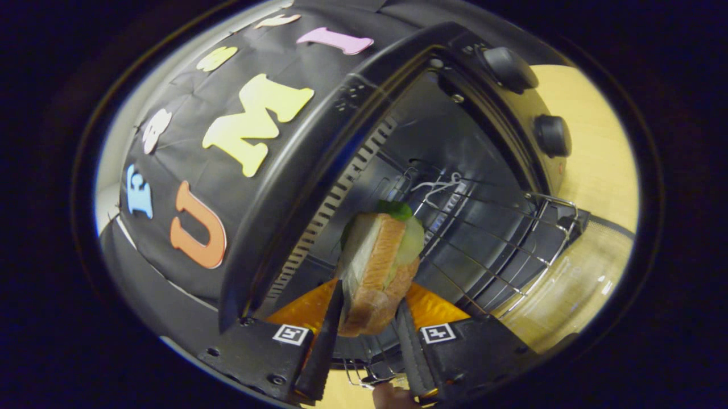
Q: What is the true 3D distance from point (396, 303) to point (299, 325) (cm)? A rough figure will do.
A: They're about 6 cm apart.
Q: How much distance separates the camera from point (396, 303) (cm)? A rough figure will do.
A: Roughly 9 cm from the viewpoint.
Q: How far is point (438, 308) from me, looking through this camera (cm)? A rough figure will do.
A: The depth is 9 cm.
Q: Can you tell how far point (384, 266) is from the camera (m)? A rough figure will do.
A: The depth is 0.09 m.
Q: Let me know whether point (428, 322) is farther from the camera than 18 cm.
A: nope
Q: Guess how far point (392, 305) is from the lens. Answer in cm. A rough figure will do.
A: I'd say 9 cm.
